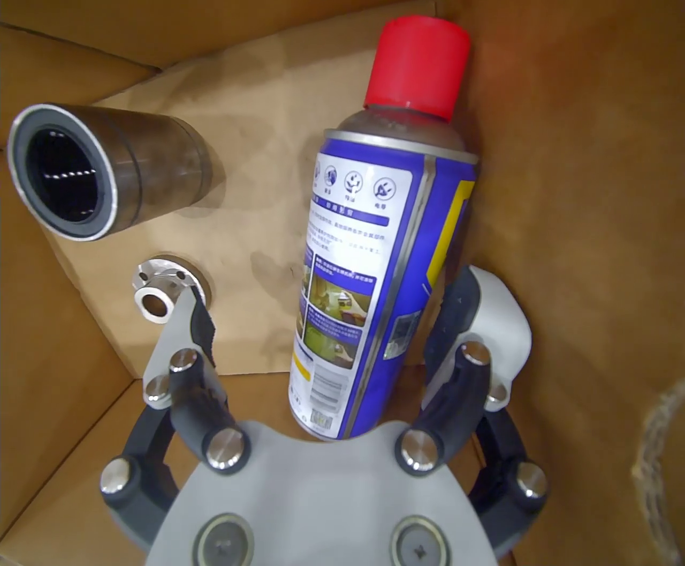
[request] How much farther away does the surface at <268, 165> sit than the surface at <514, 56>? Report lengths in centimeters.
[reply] Around 6.7 cm.
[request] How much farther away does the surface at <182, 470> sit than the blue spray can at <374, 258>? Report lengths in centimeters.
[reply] Around 5.4 cm.
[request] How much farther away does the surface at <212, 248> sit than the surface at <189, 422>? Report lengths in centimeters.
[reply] Around 10.4 cm.
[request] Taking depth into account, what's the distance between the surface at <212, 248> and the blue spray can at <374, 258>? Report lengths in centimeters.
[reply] Around 11.9 cm.
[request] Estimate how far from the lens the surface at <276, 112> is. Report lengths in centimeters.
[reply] Around 12.9 cm.
